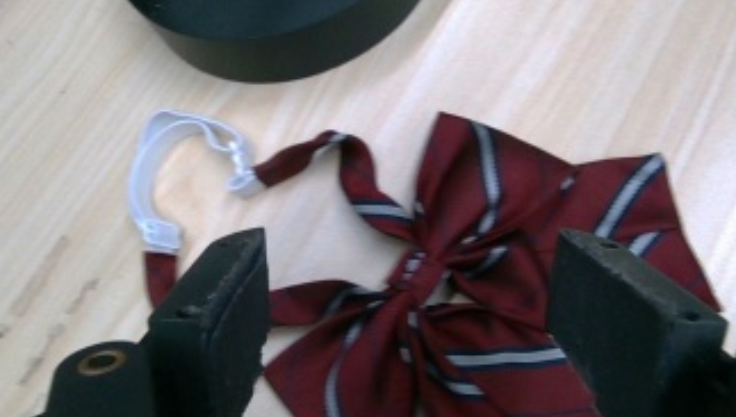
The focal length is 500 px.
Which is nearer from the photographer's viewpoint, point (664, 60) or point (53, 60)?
point (664, 60)

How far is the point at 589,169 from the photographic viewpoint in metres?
0.18

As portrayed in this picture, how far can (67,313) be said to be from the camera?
0.672 ft

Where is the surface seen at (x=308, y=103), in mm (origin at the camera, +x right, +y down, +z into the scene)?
(-26, -45, 215)

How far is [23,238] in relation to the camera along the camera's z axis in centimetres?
22.1

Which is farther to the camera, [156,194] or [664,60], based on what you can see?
[156,194]

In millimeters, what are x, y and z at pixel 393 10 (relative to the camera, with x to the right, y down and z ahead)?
(10, -83, 212)

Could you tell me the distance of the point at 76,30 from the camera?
0.26 metres

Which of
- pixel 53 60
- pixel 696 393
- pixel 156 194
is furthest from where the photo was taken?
pixel 53 60

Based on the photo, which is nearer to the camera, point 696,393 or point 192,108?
point 696,393

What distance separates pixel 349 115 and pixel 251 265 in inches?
5.12

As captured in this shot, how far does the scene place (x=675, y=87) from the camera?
0.614ft

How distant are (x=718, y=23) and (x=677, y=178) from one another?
0.07 meters

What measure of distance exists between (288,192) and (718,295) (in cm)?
15.8

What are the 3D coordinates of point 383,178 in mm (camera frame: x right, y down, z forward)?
(6, -12, 197)

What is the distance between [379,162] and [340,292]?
0.06 metres

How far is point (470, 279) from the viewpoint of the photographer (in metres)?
0.17

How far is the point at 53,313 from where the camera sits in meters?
0.21

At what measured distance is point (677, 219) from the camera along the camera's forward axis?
168mm

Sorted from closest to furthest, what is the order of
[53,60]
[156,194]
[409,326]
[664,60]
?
[409,326] < [664,60] < [156,194] < [53,60]

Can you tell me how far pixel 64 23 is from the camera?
0.858 feet

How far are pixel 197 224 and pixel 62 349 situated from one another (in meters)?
0.07

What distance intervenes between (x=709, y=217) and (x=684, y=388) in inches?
4.92
